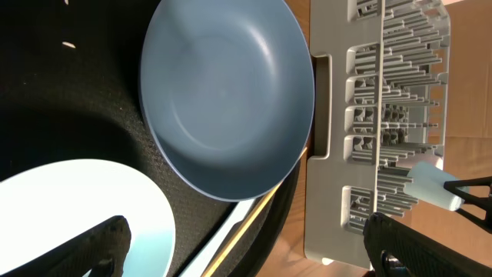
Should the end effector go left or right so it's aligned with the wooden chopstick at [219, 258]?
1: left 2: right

1

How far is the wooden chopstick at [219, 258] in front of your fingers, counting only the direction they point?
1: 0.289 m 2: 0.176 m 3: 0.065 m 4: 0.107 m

4

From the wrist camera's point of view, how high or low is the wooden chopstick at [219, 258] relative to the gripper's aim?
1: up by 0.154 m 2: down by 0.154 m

2

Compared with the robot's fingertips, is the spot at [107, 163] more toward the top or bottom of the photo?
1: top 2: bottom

1

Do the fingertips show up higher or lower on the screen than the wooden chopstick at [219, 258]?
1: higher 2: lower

1

